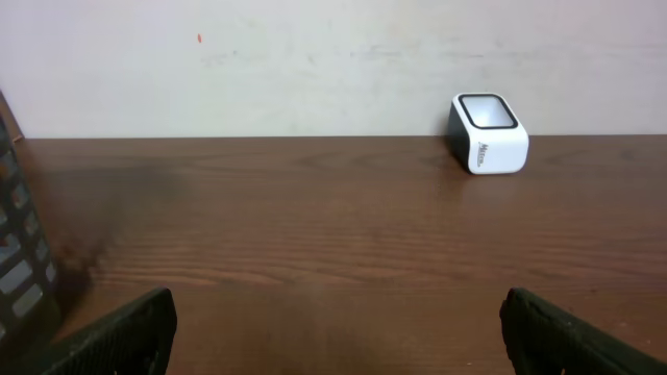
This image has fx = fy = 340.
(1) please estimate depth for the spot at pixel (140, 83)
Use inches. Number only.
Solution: 22.0
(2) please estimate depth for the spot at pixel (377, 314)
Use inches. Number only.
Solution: 11.4
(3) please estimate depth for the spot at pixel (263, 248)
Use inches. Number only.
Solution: 14.2
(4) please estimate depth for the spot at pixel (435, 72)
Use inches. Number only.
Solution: 21.9
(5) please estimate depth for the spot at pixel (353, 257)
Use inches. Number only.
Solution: 13.7
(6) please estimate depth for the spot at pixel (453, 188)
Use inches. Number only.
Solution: 18.3
